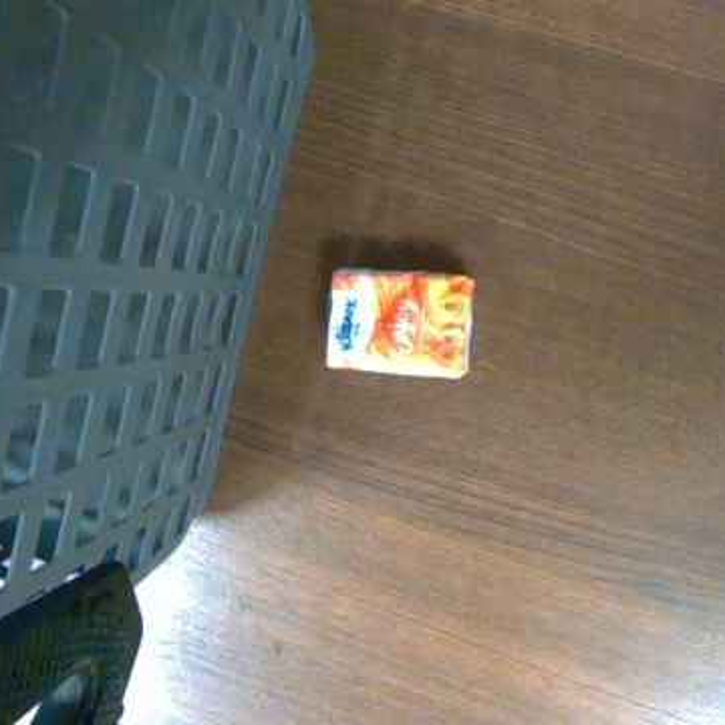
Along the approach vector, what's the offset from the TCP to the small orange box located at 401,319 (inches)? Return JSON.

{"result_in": 9.7}

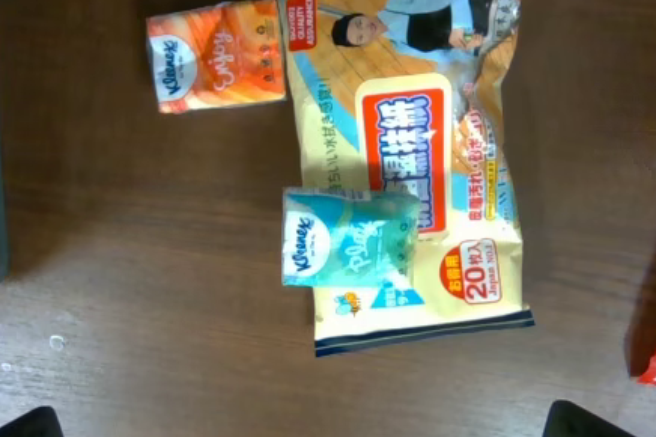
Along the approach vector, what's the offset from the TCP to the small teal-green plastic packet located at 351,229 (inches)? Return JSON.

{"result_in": 6.7}

